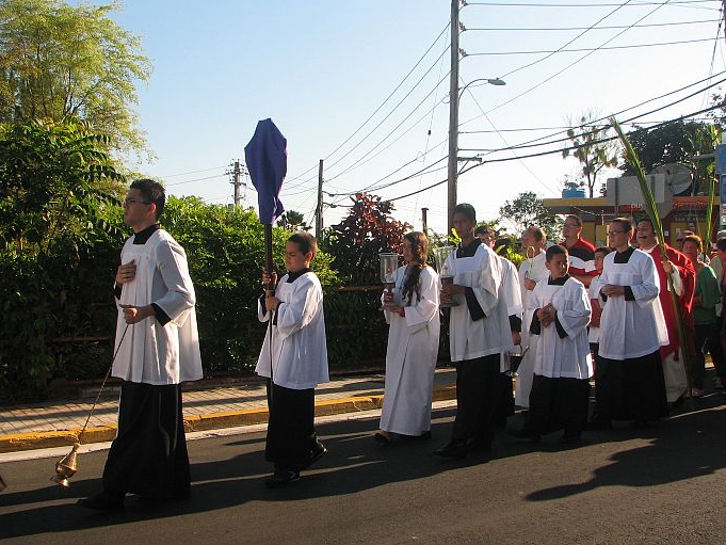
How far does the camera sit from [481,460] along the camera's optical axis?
23.2 feet

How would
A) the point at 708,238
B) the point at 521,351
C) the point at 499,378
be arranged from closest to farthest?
1. the point at 499,378
2. the point at 521,351
3. the point at 708,238

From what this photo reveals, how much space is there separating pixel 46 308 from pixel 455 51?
1539 centimetres

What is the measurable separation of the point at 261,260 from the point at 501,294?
4.56 meters

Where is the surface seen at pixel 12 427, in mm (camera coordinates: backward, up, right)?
(-8244, -1534, -3480)

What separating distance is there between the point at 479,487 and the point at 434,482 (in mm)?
353

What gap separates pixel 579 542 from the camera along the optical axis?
4931 millimetres

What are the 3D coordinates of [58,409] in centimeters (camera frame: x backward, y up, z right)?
(-929, -152, -341)

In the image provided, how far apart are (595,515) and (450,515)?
92 centimetres

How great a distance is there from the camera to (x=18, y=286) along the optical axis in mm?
9462

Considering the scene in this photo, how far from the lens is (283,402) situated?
6.24 metres

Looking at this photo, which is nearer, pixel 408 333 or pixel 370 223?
pixel 408 333

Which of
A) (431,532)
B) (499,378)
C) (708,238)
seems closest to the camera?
(431,532)

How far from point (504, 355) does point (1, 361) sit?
5595 millimetres

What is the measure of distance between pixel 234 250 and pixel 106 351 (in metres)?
2.16

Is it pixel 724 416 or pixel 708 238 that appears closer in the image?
pixel 724 416

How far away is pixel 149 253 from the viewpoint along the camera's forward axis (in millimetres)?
5668

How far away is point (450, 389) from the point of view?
1091cm

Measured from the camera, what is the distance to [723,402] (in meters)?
10.0

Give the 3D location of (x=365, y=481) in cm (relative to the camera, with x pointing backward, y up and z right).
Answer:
(-638, -158, 2)

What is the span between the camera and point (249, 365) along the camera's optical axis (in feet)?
37.7

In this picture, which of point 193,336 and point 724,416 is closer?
point 193,336

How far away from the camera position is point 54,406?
9.42 meters
